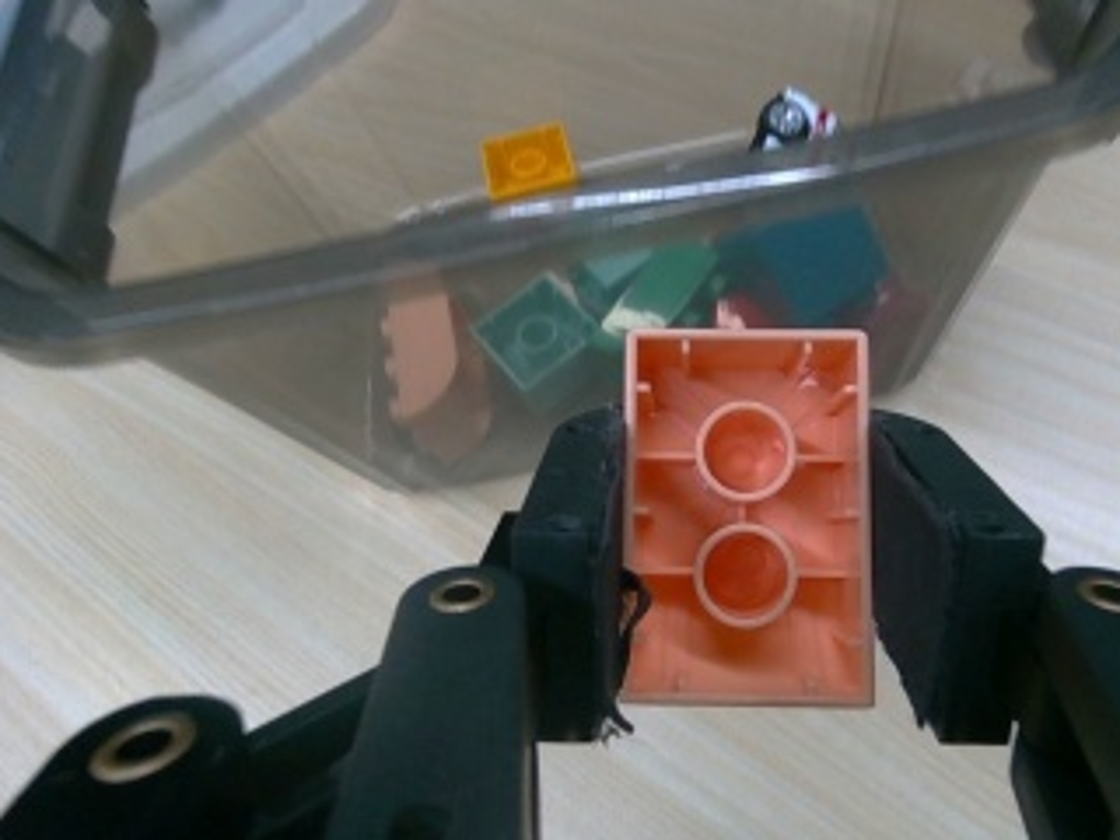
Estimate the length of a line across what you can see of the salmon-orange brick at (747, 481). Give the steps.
Actual size ≈ 4.7 cm
Edge pixels: (747, 334), (747, 701)
Size in pixels = 701 - 334 = 367 px
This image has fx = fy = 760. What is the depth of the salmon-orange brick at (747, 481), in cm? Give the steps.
Depth = focal length * actual size / size in pixels = 760 * 4.7 / 367 = 9.7 cm
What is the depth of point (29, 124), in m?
0.164
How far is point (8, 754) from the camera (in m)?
0.227
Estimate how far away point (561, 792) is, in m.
0.206
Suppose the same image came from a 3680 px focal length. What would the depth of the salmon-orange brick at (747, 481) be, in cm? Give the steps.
Depth = focal length * actual size / size in pixels = 3680 * 4.7 / 367 = 47.1 cm
